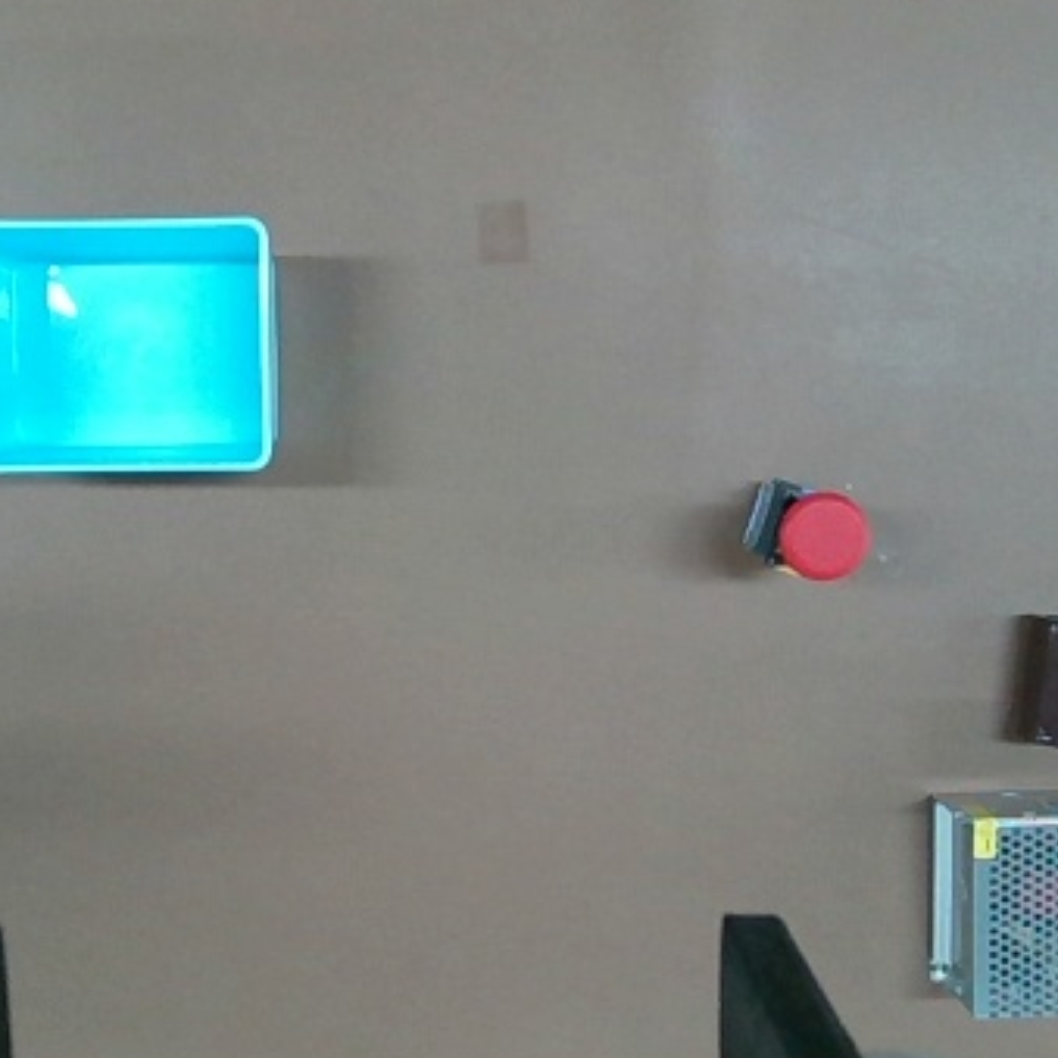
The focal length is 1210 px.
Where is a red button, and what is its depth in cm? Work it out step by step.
Location: (822, 538)
Opposite edges: (778, 536), (869, 536)
Apparent span = 869 − 778 = 91 px
Real span ≈ 4.0 cm
Distance from the camera = focal length × real span / apparent span = 1210 × 4.0 / 91 = 53.2 cm
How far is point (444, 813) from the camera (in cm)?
60.9
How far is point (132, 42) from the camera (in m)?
0.581
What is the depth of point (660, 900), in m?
0.612
